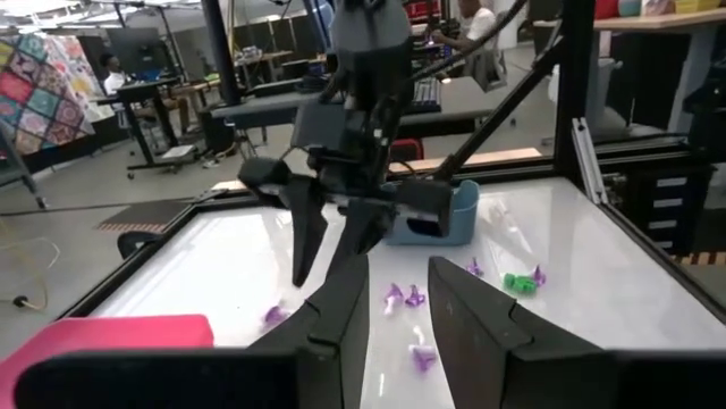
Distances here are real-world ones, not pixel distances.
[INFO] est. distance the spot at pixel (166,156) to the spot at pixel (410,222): 4.8 metres
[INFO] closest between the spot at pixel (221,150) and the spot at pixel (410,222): the spot at pixel (410,222)
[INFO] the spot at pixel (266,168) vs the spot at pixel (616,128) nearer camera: the spot at pixel (266,168)
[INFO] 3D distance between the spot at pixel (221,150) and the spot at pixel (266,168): 4.5 metres
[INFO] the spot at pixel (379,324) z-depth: 0.4 metres
